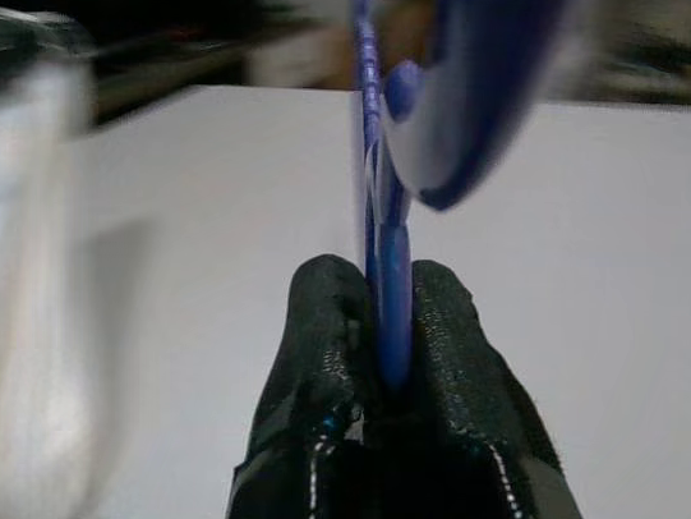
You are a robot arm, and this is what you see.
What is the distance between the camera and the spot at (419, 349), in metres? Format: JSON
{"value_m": 0.068}
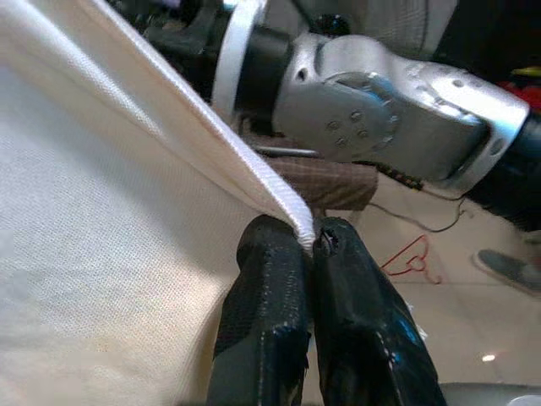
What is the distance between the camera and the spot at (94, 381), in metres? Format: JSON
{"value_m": 0.116}
